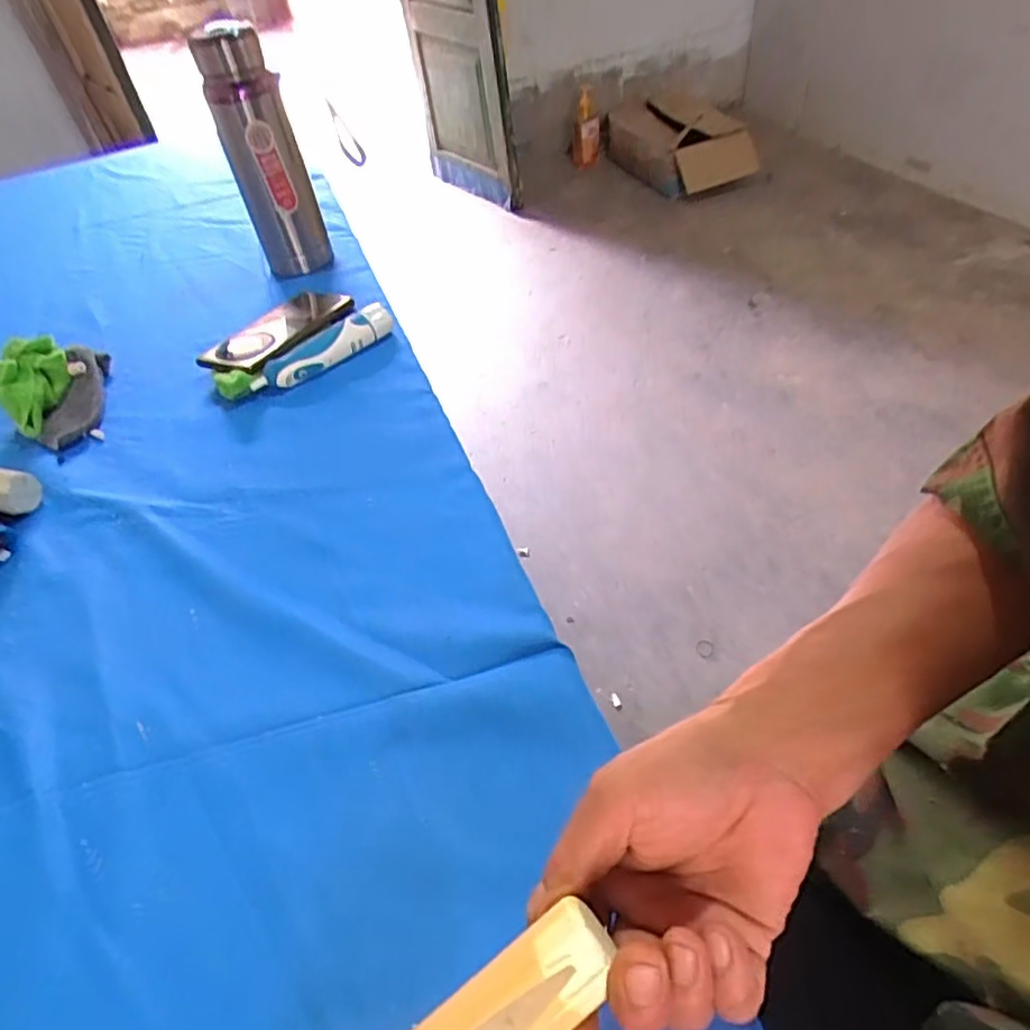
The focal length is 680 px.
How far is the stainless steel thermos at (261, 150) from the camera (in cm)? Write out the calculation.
Edges: (218, 19), (306, 275)
True size across the view ≈ 30.4 cm
Size in the image = √((306 - 218)² + (275 - 19)²) = 271 px
Depth = focal length × true size / size in the image = 680 × 30.4 / 271 = 76.3 cm
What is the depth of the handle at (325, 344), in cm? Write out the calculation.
Edges: (269, 386), (390, 313)
True size across the view ≈ 13.7 cm
Size in the image = √((390 - 269)² + (386 - 313)²) = 141 px
Depth = focal length × true size / size in the image = 680 × 13.7 / 141 = 66.1 cm
